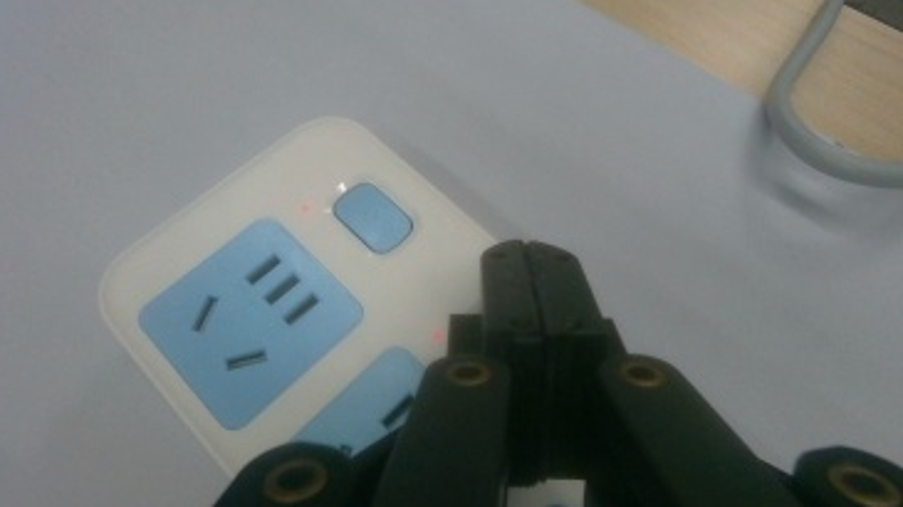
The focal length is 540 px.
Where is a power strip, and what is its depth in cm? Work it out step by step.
Position in the image: (283, 298)
Opposite edges: (174, 406), (443, 196)
Apparent size = sqrt((443 - 174)**2 + (406 - 196)**2) = 341 px
True size ~ 6.9 cm
Depth = focal length * true size / apparent size = 540 * 6.9 / 341 = 10.9 cm
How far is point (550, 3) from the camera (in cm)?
19.3
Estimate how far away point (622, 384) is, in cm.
7.0
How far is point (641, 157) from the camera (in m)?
0.17
